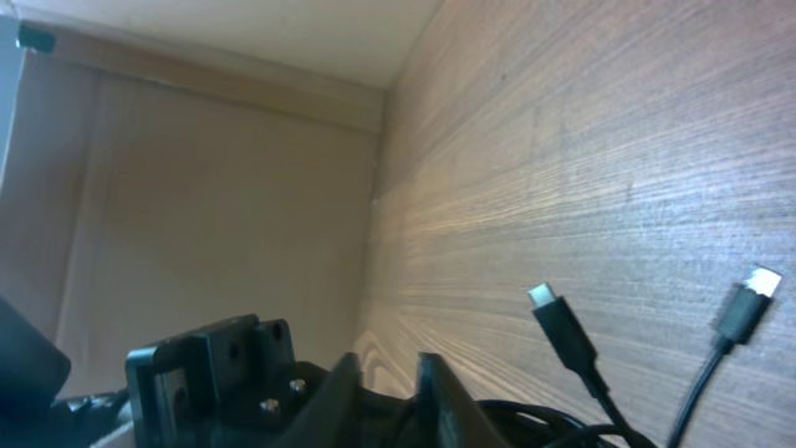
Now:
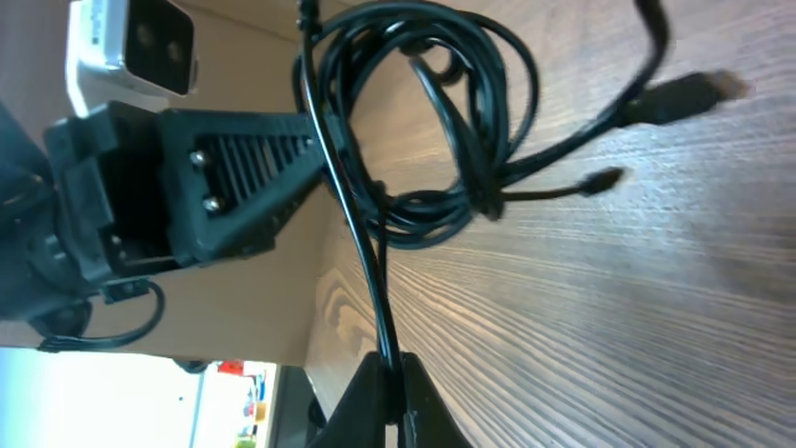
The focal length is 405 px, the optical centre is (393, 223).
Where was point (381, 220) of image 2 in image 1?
moved
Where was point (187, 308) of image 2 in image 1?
hidden
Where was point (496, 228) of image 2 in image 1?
[504, 294]
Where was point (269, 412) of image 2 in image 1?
out of view
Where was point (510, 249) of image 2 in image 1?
[517, 313]
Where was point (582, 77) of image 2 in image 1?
[562, 166]
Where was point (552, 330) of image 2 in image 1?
[555, 388]
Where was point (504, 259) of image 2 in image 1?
[512, 323]
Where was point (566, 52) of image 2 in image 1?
[548, 144]
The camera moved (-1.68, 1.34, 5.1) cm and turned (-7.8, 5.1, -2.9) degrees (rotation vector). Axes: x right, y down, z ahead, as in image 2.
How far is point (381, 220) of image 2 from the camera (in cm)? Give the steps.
Same point in image 1: it moved, so can't triangulate
Estimated depth ≈ 17.0 cm
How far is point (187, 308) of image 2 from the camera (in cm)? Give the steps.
Same point in image 1: hidden, so can't triangulate
Estimated depth ≈ 79.1 cm
